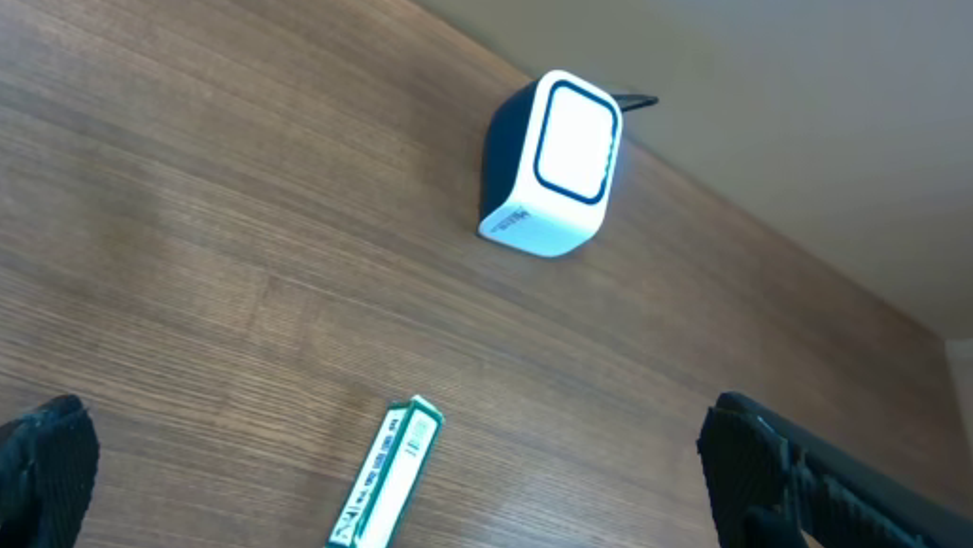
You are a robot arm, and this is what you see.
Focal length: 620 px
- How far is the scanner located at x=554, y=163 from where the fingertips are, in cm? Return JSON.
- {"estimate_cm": 37.9}
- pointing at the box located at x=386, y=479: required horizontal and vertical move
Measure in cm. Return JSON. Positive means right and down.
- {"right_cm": -0.8, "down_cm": 21.6}
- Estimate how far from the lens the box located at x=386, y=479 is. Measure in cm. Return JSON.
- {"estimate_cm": 34.5}
